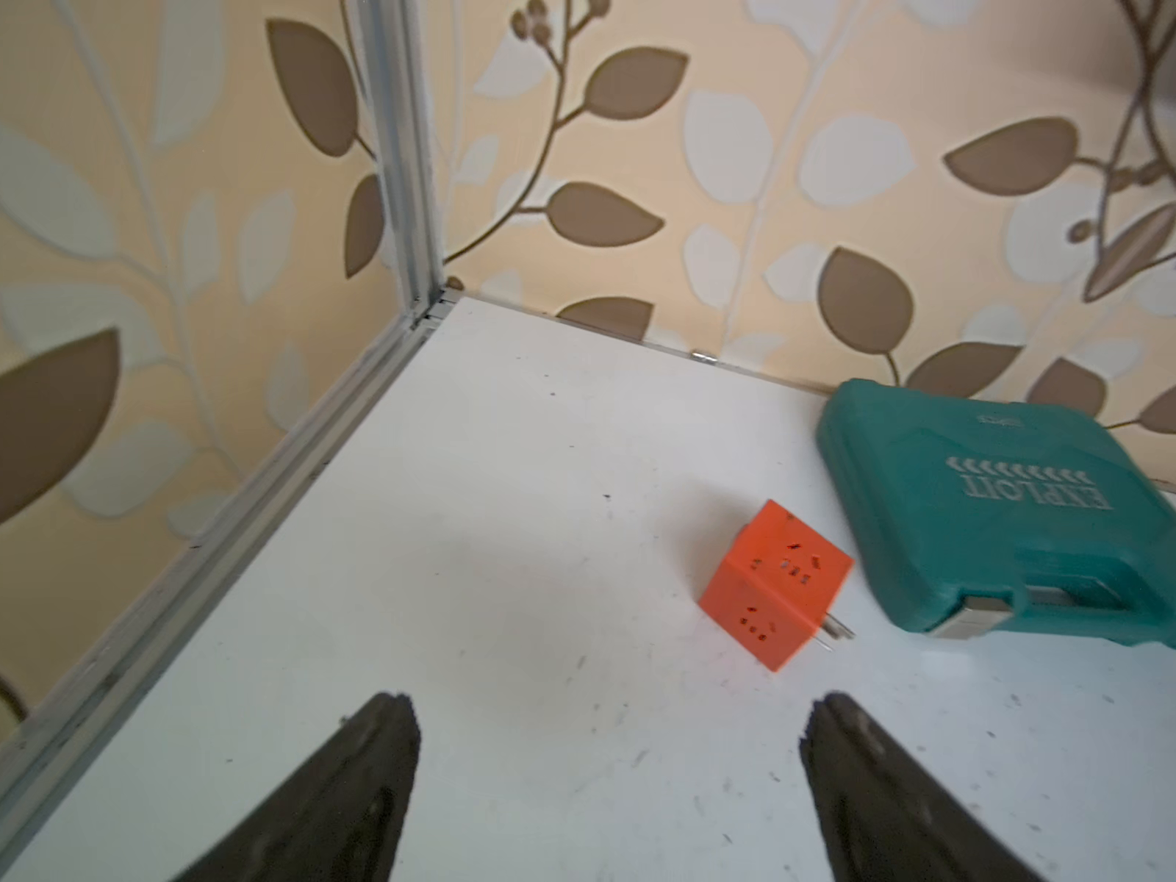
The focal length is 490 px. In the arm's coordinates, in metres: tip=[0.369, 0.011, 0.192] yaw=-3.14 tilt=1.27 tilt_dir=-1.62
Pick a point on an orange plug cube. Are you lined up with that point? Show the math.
Orange plug cube: pixel (775, 583)
Going straight down, the gripper lands at: (541, 866)
Error right in the picture ~ 0.112 m
Error up in the picture ~ 0.109 m
Picture right, in the arm's axes = (cos(yaw), sin(yaw)) = (cos(-3.14), sin(-3.14)) = (-1.000, -0.002)
Picture up, in the arm's axes = (-sin(yaw), cos(yaw)) = (0.002, -1.000)
Move = error right * picture right + error up * picture up = 0.112 * (-1.000, -0.002) + 0.109 * (0.002, -1.000) = (-0.112, -0.109) m
Target = tip + move = (0.369, 0.011) + (-0.112, -0.109) = (0.257, -0.098) m
Length of the move = sqrt((-0.112)**2 + (-0.109)**2) = 0.156 m
Lined up (within 0.02 m)? 0.156 >= 0.02, so no
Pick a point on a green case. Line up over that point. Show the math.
Green case: pixel (1031, 518)
Going straight down, the gripper lands at: (541, 866)
Error right in the picture ~ 0.320 m
Error up in the picture ~ 0.177 m
Picture right, in the arm's axes = (cos(yaw), sin(yaw)) = (cos(-3.14), sin(-3.14)) = (-1.000, -0.002)
Picture up, in the arm's axes = (-sin(yaw), cos(yaw)) = (0.002, -1.000)
Move = error right * picture right + error up * picture up = 0.320 * (-1.000, -0.002) + 0.177 * (0.002, -1.000) = (-0.320, -0.178) m
Target = tip + move = (0.369, 0.011) + (-0.320, -0.178) = (0.049, -0.167) m
Length of the move = sqrt((-0.320)**2 + (-0.178)**2) = 0.366 m
Lined up before the move (within 0.02 m)? 0.366 >= 0.02, so no
